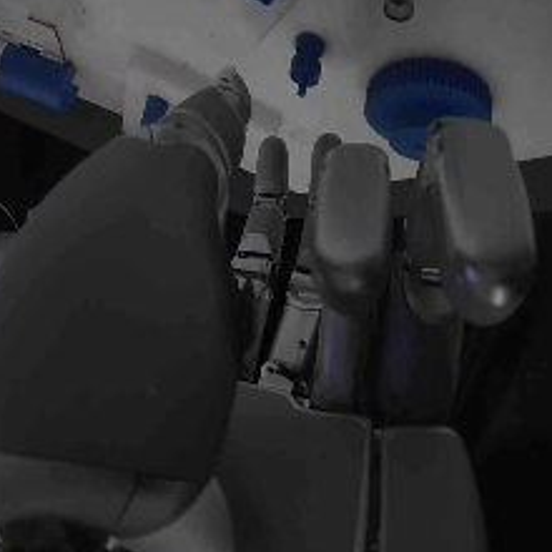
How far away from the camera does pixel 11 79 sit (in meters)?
0.177

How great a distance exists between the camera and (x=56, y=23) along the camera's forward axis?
0.392 ft

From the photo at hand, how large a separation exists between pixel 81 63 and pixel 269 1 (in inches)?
7.61

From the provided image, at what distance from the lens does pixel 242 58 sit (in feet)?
0.496

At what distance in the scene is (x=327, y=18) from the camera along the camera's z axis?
11.5 centimetres

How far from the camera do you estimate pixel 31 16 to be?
11.3 centimetres

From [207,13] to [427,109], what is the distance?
95mm

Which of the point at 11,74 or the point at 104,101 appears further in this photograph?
the point at 104,101

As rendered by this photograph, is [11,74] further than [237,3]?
Yes

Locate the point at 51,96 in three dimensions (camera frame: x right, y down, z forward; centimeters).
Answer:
(-16.2, -10.1, 19.4)

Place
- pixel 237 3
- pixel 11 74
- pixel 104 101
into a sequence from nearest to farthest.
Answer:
pixel 237 3 → pixel 11 74 → pixel 104 101

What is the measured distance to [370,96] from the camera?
142 millimetres

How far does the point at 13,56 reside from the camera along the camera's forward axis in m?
0.172

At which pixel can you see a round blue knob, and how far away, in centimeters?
[425, 104], 12.6 centimeters

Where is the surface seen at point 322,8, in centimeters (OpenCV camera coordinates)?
(2.1, -7.7, 11.1)

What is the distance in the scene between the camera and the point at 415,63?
122 millimetres

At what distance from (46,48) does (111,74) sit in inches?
2.48

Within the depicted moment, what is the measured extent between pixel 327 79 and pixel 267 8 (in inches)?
2.11
